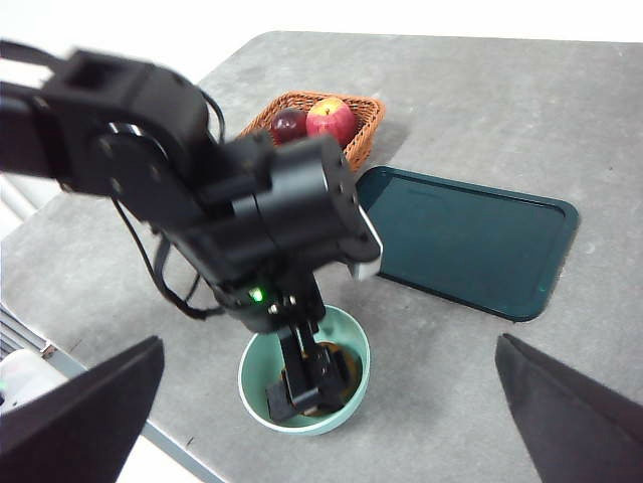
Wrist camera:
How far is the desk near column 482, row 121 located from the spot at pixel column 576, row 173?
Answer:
6.2 inches
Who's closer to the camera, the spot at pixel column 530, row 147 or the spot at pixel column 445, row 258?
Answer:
The spot at pixel column 445, row 258
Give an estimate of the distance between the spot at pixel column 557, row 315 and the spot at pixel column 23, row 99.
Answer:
17.2 inches
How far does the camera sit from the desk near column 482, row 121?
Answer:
25.3 inches
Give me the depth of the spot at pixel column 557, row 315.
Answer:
16.8 inches
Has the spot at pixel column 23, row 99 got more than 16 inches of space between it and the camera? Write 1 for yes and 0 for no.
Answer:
0
